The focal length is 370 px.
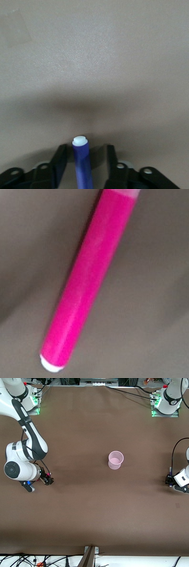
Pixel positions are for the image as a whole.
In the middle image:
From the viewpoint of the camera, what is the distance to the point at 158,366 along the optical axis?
0.701 feet

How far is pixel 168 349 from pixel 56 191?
107 millimetres

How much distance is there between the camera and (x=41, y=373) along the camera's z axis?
20.3cm

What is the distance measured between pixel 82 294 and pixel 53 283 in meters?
0.016

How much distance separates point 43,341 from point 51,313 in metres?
0.017

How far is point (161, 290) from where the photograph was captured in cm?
19.3

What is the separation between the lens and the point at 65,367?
20.3cm

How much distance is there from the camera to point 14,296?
0.590 ft

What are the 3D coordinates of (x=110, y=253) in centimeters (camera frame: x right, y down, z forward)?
(0.7, -1.4, 16.8)

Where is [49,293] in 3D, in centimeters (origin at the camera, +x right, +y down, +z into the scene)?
(-2.3, 0.5, 18.2)

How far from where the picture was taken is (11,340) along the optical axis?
7.49 inches

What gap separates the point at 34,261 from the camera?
17.4cm

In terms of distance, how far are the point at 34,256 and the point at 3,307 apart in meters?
0.031

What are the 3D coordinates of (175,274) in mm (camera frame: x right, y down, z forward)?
(40, -5, 190)

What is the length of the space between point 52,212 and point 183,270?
73mm

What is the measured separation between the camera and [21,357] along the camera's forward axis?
0.643 feet

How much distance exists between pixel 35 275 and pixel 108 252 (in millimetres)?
37

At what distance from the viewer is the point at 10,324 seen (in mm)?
186
